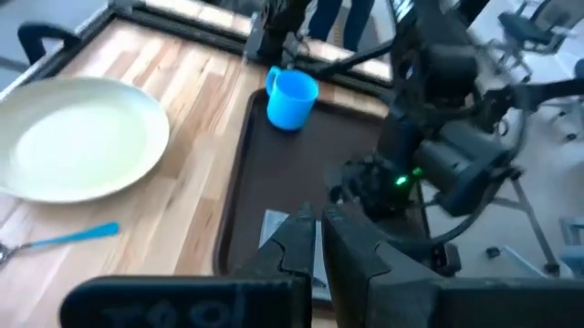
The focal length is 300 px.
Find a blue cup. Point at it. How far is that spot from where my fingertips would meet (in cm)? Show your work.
Where the fingertips would meet: pixel (321, 218), depth ~ 11.0 cm
Blue cup: pixel (290, 86), depth ~ 59.8 cm
Ahead = object depth - fingertip depth = 59.8 - 11.0 = 48.8 cm
Right of the fingertips ~ -1.7 cm
Down from the fingertips ~ -18.2 cm
Distance = sqrt(ahead**2 + right**2 + down**2) = sqrt(48.8**2 + (-1.7)**2 + (-18.2)**2) = 52.1 cm
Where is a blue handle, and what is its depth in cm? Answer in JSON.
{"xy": [104, 230], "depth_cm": 40.8}
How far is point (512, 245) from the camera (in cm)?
172.1
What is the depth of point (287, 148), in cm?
58.8
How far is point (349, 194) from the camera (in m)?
0.35
